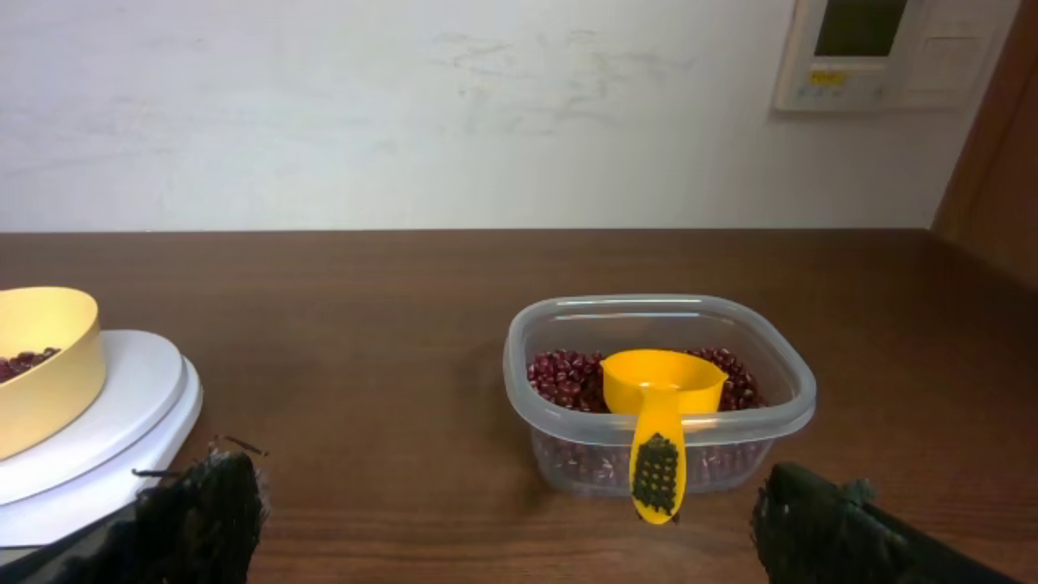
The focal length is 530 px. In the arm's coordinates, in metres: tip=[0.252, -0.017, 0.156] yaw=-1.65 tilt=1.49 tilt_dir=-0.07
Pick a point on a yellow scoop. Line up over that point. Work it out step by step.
Yellow scoop: at (651, 396)
Spot straight below the gripper: below the picture
Gap right in the picture ~ 0.066 m
Gap up in the picture ~ 0.135 m
Picture right, in the arm's axes = (cos(yaw), sin(yaw)) = (cos(-1.65), sin(-1.65)) = (-0.079, -0.997)
Picture up, in the arm's axes = (-sin(yaw), cos(yaw)) = (0.997, -0.079)
Move = gap right * picture right + gap up * picture up = 0.066 * (-0.079, -0.997) + 0.135 * (0.997, -0.079) = (0.129, -0.076) m
Target = tip + move = (0.252, -0.017) + (0.129, -0.076) = (0.381, -0.093) m
Length of the move = sqrt(0.129**2 + (-0.076)**2) = 0.150 m
Lined up before the move (within 0.02 m)? 0.150 >= 0.02, so no
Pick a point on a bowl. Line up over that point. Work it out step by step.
Bowl: at (49, 315)
Spot straight below the gripper: below the picture
Gap right in the picture ~ -0.289 m
Gap up in the picture ~ 0.204 m
Picture right, in the arm's axes = (cos(yaw), sin(yaw)) = (cos(-1.65), sin(-1.65)) = (-0.079, -0.997)
Picture up, in the arm's axes = (-sin(yaw), cos(yaw)) = (0.997, -0.079)
Move = gap right * picture right + gap up * picture up = -0.289 * (-0.079, -0.997) + 0.204 * (0.997, -0.079) = (0.226, 0.272) m
Target = tip + move = (0.252, -0.017) + (0.226, 0.272) = (0.478, 0.255) m
Length of the move = sqrt(0.226**2 + 0.272**2) = 0.354 m
Lined up before the move (within 0.02 m)? 0.354 >= 0.02, so no
